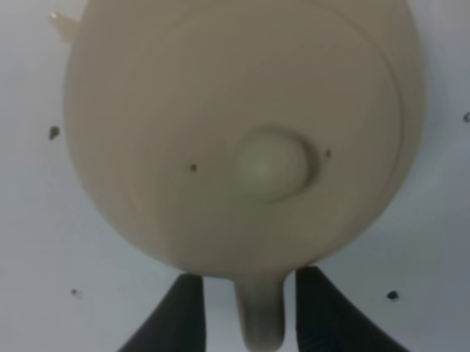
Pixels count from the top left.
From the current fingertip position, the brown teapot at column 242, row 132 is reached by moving 1 mm to the left, 44 mm up and 1 mm back.
